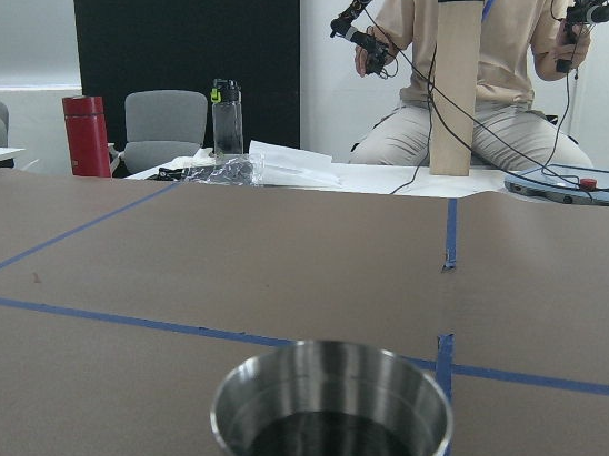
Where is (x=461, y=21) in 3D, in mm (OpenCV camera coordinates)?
(353, -464, 1161)

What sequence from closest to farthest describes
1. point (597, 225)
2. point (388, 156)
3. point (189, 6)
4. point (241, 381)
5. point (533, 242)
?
point (241, 381), point (533, 242), point (597, 225), point (388, 156), point (189, 6)

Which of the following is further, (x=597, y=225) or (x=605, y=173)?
(x=605, y=173)

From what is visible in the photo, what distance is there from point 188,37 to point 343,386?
8.712ft

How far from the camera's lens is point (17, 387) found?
30.3 cm

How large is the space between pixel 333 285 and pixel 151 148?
2258 millimetres

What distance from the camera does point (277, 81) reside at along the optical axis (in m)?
2.508

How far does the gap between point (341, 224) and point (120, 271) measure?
24.5cm

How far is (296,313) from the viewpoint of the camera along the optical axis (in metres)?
0.386

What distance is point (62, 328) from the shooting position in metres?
0.369

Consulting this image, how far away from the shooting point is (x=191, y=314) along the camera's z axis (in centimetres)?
38.7

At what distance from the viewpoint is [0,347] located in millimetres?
346

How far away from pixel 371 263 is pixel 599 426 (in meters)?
0.237

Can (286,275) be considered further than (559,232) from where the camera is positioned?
No

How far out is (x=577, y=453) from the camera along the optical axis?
249 mm

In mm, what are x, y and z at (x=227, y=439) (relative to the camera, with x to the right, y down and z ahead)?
(-16, 44, 107)

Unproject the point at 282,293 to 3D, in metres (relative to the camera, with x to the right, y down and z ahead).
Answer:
(-0.018, 0.053, 0.420)

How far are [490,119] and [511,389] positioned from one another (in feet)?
4.675

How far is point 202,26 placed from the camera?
8.188ft

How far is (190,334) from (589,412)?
0.807ft

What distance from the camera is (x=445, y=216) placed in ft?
1.994

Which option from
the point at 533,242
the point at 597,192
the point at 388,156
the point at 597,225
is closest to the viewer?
the point at 533,242

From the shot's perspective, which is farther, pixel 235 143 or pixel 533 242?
pixel 235 143
